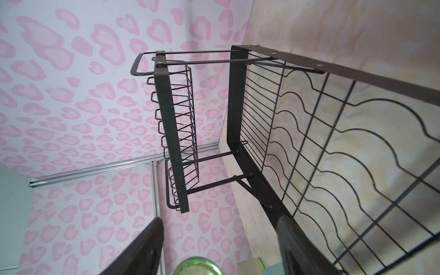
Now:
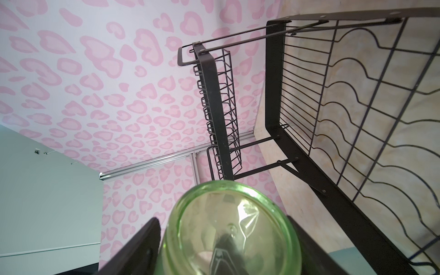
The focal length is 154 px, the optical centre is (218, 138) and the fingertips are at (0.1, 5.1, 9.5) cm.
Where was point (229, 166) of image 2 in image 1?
[181, 181]
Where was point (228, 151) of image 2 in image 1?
[182, 166]
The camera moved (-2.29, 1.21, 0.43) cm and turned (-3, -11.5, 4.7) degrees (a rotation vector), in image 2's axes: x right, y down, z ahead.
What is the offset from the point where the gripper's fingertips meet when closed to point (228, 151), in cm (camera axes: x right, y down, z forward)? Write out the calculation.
In image 1: (182, 166)
Lens distortion: small, but non-square pixels can throw off triangulation
Depth by eye ≈ 27.0 cm
Right of the camera = (x - centre x) * depth / focal length = (228 - 218) * 27.0 / 154 = 1.8 cm
Down from the camera = (y - centre y) * depth / focal length = (151 - 138) * 27.0 / 154 = 2.3 cm
From the fingertips = (right, down, depth) - fingertips = (1.8, 2.3, 27.0) - (0.1, 5.1, 9.5) = (1.7, -2.8, 17.5) cm
Between the fingers? no
